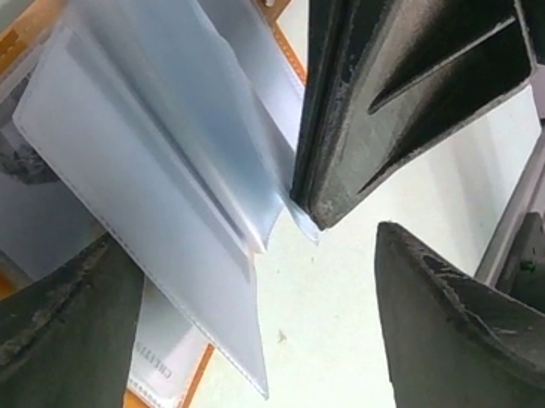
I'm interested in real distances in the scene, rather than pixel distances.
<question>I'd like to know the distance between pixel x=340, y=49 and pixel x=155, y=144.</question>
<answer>about 2.3 in</answer>
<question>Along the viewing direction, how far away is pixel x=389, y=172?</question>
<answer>about 7.6 in</answer>
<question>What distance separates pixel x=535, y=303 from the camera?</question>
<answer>about 17.1 in</answer>
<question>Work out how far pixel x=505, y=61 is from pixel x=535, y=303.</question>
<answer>about 11.3 in</answer>
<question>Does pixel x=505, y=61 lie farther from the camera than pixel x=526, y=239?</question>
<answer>no</answer>
